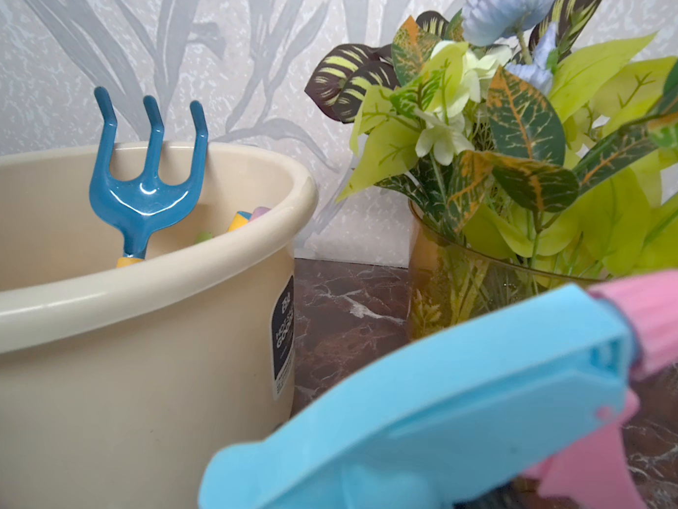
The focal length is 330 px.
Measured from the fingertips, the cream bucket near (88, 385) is 0.102 m away.
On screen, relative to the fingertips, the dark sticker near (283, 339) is higher.
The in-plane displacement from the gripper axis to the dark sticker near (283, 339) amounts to 0.053 m to the left and 0.046 m down.
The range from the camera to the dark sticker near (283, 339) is 0.198 m.
